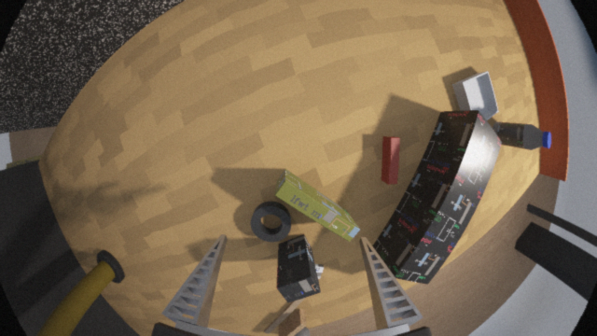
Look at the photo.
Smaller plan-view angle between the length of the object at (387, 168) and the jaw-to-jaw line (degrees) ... 87
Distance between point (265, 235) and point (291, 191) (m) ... 0.10
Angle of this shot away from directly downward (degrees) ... 12
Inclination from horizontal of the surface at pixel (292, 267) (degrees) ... 90
